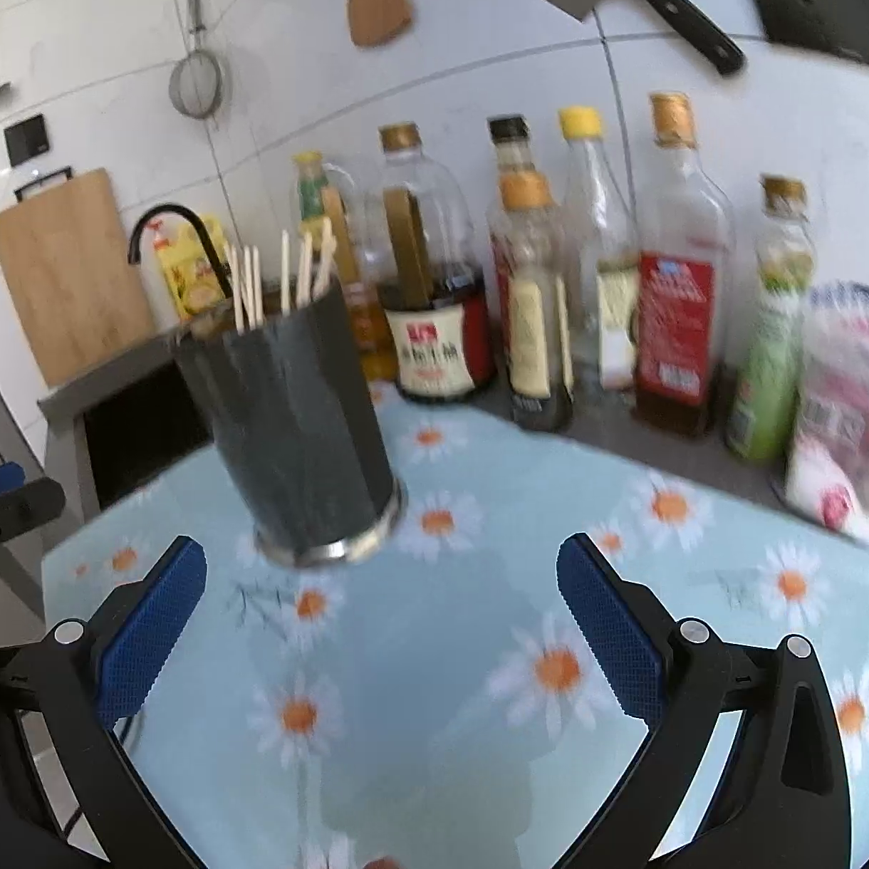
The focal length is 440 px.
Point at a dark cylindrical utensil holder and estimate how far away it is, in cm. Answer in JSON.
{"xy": [279, 391], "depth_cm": 22.1}
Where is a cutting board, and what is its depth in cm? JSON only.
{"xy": [82, 304], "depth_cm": 68.0}
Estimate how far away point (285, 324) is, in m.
0.21
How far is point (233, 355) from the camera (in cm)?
20.6
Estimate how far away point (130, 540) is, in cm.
34.2
